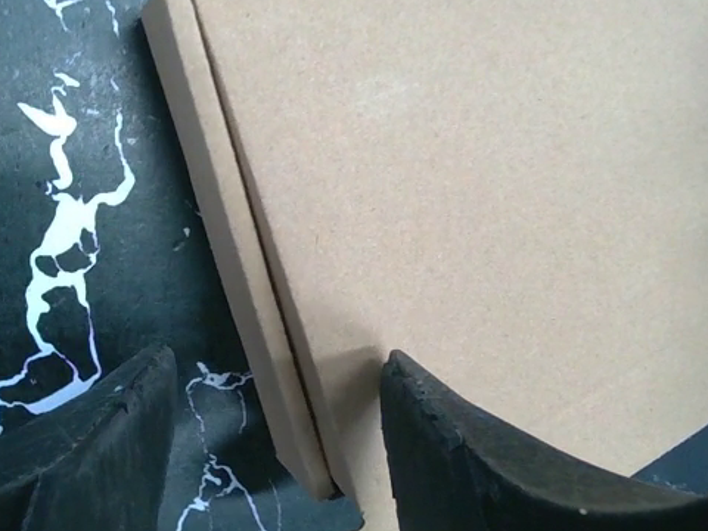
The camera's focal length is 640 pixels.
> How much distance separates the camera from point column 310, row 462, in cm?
roughly 15.7 centimeters
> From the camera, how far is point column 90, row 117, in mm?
roughly 155 millimeters
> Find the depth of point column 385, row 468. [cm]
roughly 15.7 centimeters
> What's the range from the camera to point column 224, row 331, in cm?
roughly 17.9 centimeters
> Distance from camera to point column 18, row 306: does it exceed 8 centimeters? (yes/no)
yes
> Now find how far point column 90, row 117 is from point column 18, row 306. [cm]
roughly 5.1 centimeters
